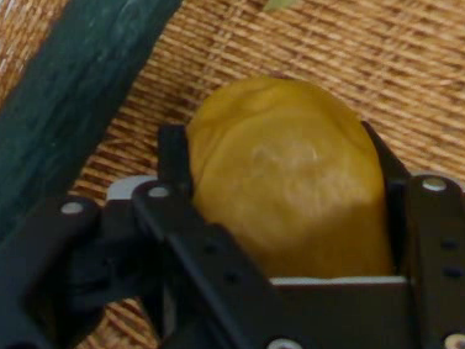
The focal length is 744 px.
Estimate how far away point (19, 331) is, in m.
0.105
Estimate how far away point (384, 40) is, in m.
0.273
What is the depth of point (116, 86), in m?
0.248
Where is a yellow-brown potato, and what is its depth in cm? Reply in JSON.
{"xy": [289, 175], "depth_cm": 15.4}
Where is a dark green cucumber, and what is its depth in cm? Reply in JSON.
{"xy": [107, 53], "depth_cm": 24.3}
